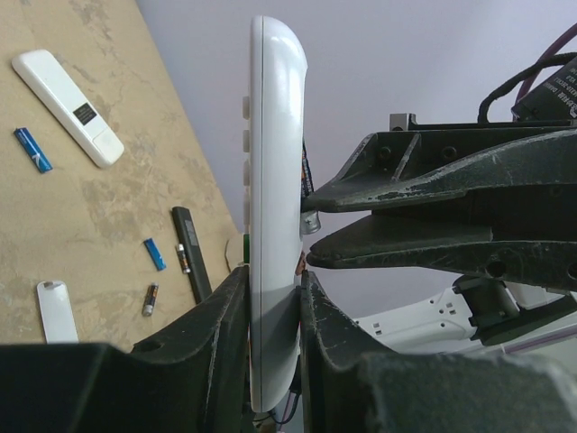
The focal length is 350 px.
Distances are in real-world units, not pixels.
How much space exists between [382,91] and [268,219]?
2.263 ft

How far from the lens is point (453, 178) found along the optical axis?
0.134m

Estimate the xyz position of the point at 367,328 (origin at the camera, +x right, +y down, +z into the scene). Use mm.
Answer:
(101, 151, 485)

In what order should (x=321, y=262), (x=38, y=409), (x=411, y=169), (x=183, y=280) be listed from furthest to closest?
(x=183, y=280) > (x=411, y=169) > (x=321, y=262) > (x=38, y=409)

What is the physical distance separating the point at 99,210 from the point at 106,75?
239 millimetres

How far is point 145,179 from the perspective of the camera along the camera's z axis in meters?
0.498

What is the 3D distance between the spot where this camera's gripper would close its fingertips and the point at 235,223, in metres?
0.664

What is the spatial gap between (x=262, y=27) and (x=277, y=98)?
0.067 feet

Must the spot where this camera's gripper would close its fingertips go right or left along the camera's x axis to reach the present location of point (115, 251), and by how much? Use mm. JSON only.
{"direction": "left", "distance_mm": 189}

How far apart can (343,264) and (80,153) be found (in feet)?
1.256

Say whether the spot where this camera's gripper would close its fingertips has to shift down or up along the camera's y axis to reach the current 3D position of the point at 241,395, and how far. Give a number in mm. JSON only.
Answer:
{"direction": "down", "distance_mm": 34}

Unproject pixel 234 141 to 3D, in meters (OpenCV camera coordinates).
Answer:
(-0.132, -0.173, 0.778)

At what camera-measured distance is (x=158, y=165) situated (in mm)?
547

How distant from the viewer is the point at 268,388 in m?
0.132

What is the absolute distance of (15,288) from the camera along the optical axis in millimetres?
268

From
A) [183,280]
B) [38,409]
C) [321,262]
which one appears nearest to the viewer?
[38,409]

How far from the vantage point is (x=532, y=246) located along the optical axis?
0.143 m

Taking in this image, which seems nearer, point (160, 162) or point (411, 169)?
point (411, 169)

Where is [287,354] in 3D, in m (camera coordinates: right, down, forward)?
(-0.003, 0.050, 0.131)

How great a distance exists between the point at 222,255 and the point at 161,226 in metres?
0.169

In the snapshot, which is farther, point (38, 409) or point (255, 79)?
point (255, 79)

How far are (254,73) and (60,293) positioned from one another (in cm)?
29.1

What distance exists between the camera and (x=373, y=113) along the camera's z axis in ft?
2.403

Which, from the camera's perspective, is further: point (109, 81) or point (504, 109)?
point (504, 109)

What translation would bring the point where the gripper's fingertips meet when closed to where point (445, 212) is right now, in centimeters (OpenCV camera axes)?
(7.8, -2.8, 1.3)

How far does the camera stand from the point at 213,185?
730 mm

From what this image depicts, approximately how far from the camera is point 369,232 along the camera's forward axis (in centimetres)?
14.2
